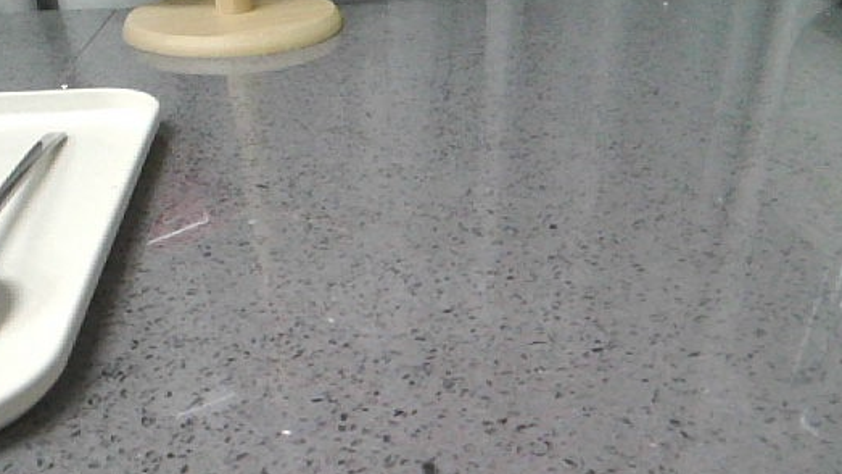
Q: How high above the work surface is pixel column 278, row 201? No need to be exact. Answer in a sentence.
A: Measured up from the work surface, pixel column 278, row 201 is at 0 mm.
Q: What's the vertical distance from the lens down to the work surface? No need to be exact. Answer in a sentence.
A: The camera is 139 mm above the work surface.
